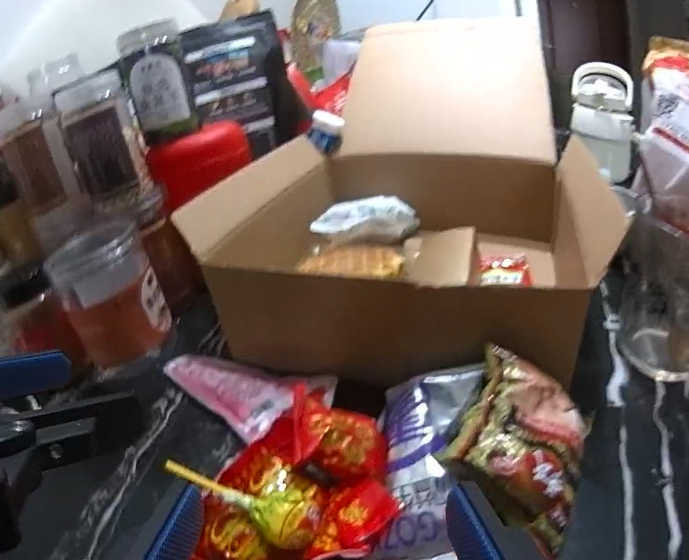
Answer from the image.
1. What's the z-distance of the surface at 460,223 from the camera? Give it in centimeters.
44.0 centimeters.
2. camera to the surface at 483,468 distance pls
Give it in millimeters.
150 millimeters.
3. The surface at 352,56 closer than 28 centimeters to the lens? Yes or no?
No.
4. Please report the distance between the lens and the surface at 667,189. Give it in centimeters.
32.0 centimeters.
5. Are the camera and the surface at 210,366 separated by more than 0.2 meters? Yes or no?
Yes.
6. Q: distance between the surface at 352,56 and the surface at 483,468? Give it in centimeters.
63.3 centimeters.
